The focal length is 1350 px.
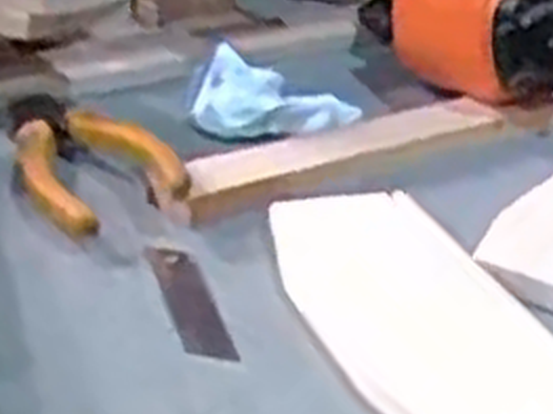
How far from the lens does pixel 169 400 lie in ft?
1.392

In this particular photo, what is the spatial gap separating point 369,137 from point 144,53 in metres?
0.159

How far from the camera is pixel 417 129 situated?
24.14 inches

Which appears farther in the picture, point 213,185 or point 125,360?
point 213,185

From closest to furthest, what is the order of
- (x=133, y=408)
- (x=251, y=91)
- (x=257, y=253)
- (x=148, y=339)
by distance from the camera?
(x=133, y=408)
(x=148, y=339)
(x=257, y=253)
(x=251, y=91)

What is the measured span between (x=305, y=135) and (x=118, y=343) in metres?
0.183

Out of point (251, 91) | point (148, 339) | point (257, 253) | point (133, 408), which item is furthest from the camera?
point (251, 91)

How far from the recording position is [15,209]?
543 millimetres

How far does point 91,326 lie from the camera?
0.470 metres

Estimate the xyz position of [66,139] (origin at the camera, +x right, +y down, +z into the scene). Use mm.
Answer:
(-92, -30, 594)

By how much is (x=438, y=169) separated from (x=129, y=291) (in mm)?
172

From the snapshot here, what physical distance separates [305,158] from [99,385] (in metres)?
0.188

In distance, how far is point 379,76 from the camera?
0.735 m

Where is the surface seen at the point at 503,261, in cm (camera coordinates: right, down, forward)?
(8.6, 2.1, 50.5)

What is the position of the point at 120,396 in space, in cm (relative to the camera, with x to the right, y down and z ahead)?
(-4.8, 5.9, 42.6)

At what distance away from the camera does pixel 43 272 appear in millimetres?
499

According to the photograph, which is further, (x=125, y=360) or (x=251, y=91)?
(x=251, y=91)

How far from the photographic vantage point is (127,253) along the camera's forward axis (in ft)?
1.702

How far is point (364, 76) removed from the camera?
0.737m

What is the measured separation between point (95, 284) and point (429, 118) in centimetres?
20.2

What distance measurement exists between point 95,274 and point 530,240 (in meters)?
0.166

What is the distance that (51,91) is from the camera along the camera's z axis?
67.2 centimetres

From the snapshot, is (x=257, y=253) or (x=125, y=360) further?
(x=257, y=253)
